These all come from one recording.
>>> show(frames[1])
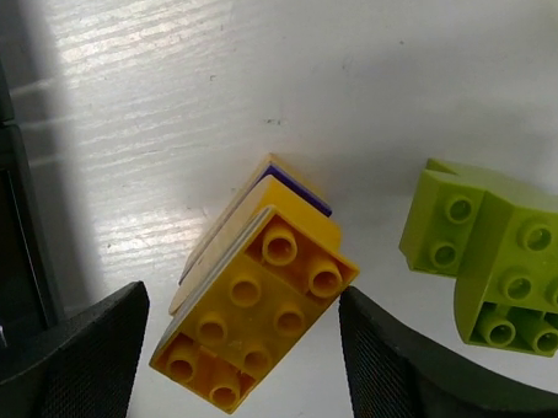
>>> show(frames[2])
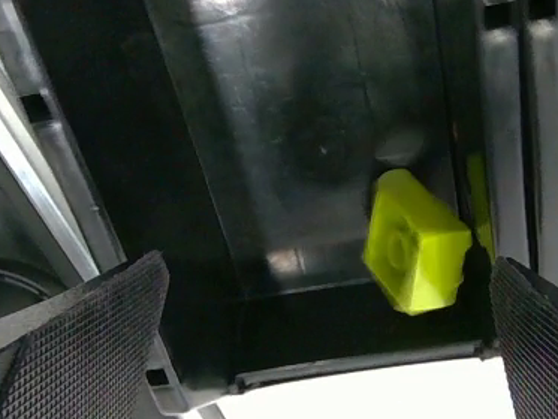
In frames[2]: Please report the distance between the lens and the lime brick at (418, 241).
The lime brick at (418, 241) sits about 203 mm away.
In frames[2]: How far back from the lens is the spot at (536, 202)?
Its depth is about 142 mm.
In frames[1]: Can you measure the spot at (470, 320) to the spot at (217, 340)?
Approximately 79 mm.
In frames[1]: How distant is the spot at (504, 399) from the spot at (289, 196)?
Best guess: 99 mm.
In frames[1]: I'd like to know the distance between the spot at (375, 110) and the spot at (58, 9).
My estimate is 136 mm.
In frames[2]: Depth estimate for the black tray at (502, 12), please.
Around 123 mm.
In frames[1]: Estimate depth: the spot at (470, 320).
It's 152 mm away.
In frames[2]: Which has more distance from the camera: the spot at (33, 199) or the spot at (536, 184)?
I think the spot at (33, 199).
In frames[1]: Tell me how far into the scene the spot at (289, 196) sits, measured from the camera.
Looks like 156 mm.
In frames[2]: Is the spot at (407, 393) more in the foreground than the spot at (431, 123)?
No
